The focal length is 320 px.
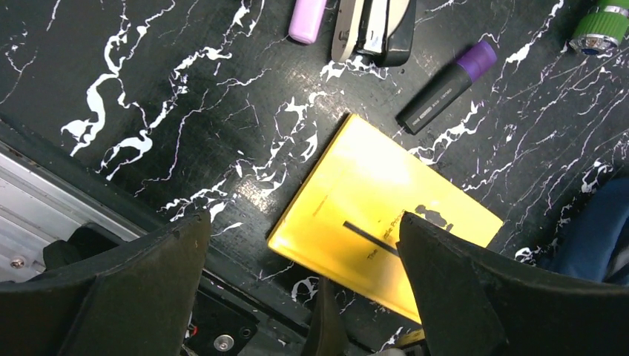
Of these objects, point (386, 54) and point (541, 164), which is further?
point (541, 164)

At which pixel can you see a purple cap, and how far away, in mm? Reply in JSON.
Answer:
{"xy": [477, 61], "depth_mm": 296}

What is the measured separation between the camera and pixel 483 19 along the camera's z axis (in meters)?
0.305

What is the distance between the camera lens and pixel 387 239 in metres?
0.330

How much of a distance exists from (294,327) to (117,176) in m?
0.238

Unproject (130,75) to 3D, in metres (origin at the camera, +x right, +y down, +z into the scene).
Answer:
(-0.145, -0.087, 0.260)

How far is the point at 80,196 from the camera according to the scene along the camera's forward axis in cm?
27.6

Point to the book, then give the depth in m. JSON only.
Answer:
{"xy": [371, 199], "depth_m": 0.316}

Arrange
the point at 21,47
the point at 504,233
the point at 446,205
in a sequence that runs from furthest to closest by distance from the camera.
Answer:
1. the point at 504,233
2. the point at 446,205
3. the point at 21,47

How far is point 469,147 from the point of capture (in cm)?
33.7

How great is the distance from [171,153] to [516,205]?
37.4 centimetres

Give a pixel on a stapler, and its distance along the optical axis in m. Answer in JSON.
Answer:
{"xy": [375, 26], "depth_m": 0.263}

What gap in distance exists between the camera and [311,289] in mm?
343

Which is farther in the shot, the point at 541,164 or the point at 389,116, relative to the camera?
the point at 541,164

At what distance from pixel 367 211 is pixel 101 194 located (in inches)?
9.61

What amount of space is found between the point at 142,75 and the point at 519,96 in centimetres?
36.5

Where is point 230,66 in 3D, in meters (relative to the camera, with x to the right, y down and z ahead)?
(-0.067, -0.098, 0.273)

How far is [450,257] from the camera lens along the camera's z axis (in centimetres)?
9.6

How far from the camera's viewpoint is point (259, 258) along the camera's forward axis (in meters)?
0.322

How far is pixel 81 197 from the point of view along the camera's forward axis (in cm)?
27.6
